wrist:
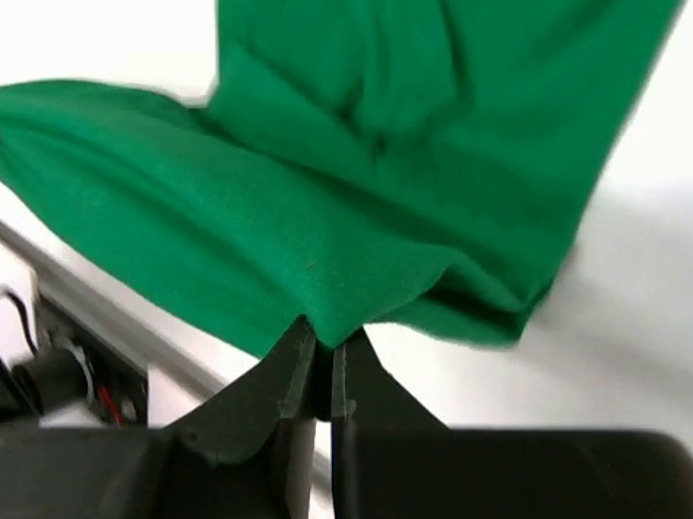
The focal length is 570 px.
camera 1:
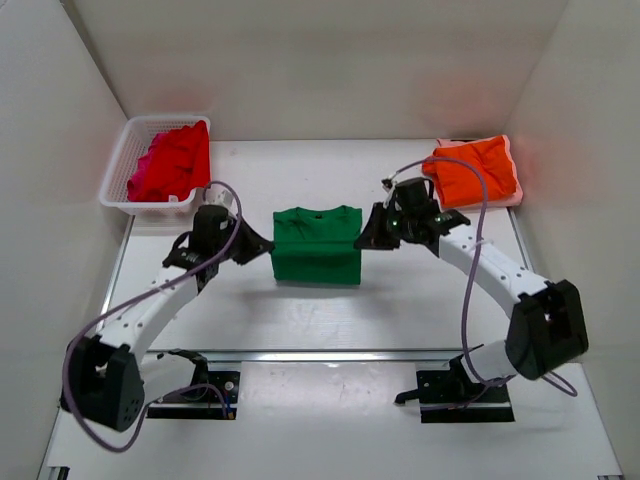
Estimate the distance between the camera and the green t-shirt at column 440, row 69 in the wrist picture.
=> Estimated at 253 mm.
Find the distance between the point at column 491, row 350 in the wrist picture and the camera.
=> About 281 mm from the camera.
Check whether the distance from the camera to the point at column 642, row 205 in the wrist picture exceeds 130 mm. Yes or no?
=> Yes
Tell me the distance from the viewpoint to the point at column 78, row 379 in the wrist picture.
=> 551 mm, roughly.
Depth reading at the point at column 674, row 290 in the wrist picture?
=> Roughly 224 mm.
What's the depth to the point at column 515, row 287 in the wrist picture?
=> Maybe 246 mm.
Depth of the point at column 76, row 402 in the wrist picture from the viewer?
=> The depth is 548 mm.
